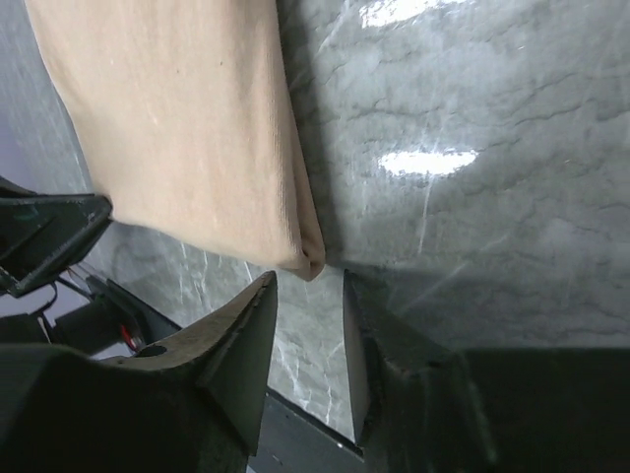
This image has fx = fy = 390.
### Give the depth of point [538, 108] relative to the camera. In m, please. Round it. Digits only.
0.08

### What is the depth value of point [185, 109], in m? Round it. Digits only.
0.17

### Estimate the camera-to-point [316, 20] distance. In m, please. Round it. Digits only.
0.12

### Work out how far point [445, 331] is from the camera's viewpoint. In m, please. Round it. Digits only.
0.13

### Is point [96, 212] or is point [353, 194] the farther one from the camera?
point [96, 212]

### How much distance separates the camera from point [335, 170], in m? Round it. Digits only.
0.13

